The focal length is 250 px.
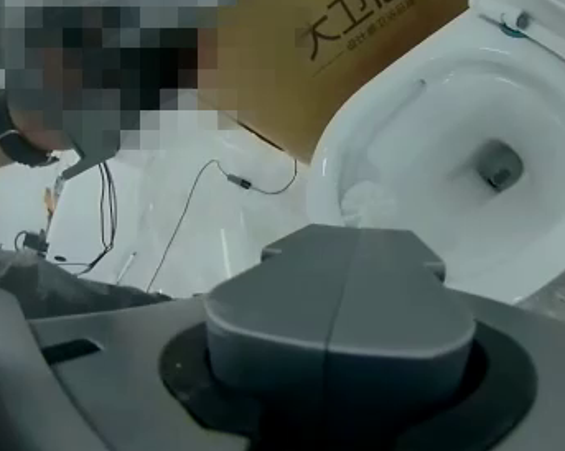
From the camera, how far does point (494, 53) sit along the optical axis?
0.650ft

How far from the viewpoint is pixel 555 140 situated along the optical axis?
192 millimetres

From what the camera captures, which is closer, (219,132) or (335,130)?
(335,130)

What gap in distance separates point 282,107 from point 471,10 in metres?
0.445

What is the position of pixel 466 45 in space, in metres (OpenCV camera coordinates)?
(0.252, -0.248, 0.223)

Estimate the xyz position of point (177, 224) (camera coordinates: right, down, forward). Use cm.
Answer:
(-58.7, 1.0, 143.1)

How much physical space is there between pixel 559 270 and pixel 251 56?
578 mm

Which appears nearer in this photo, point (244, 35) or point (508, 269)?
point (508, 269)

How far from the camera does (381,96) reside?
1.034ft

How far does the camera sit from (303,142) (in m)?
0.654

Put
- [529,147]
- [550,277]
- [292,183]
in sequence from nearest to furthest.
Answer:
[550,277] < [529,147] < [292,183]

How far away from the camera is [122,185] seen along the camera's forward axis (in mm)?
2174

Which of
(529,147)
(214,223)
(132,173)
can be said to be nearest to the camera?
(529,147)

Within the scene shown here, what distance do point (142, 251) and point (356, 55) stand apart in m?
1.689

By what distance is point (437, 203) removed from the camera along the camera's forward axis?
1.268 feet

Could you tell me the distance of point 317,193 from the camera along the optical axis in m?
0.361

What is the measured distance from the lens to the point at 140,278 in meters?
1.578

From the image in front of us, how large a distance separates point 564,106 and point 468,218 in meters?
0.240

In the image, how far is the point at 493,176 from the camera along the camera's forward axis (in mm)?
378

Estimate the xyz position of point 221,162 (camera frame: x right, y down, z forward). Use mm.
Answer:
(-321, -314, 1283)

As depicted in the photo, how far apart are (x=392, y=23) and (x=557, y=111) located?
1.288ft

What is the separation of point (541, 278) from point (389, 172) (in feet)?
0.924

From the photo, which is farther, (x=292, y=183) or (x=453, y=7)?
(x=292, y=183)
